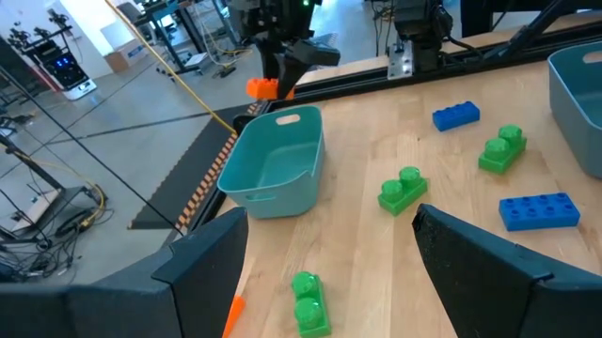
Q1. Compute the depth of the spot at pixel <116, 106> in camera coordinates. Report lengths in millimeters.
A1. Looks like 4630 mm.

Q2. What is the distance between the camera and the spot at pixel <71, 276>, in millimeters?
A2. Looks like 1969 mm.

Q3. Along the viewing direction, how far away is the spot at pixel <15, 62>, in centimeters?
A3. Close to 486.3 cm.

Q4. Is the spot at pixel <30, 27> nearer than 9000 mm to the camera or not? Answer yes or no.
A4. Yes.

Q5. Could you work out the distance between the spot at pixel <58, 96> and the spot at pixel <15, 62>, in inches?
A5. The distance is about 27.9 in.

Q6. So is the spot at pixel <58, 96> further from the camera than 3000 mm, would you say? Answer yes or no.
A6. Yes.

